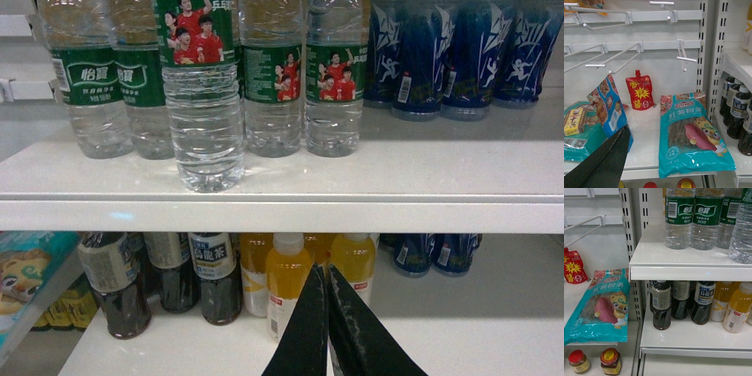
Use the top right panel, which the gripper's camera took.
> What is the remaining forward travel for the fingers to reach the teal snack bag at column 690, row 134 (centimeters)? Reply in plain English.
Approx. 28 centimeters.
> To aim straight at the teal snack bag at column 690, row 134, how far up or down in the tool frame should the gripper travel (centimeters)? Reply in plain English.
Moving 27 centimeters down aligns it.
